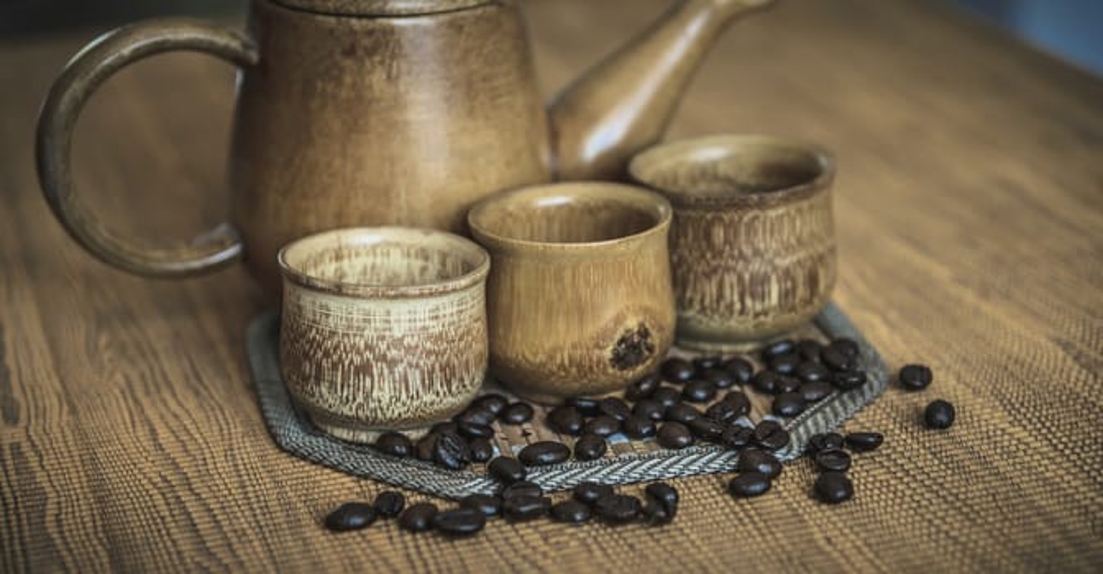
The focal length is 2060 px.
The coffee pot handle measures 56mm across.
Side to side, the width of the textured beige ceramic cup at x=576, y=287 is about 51mm.
Of the two objects, the gray woven placemat and the cup rim at x=381, y=238, the larger is the gray woven placemat.
The coffee pot handle is at a depth of 509mm.
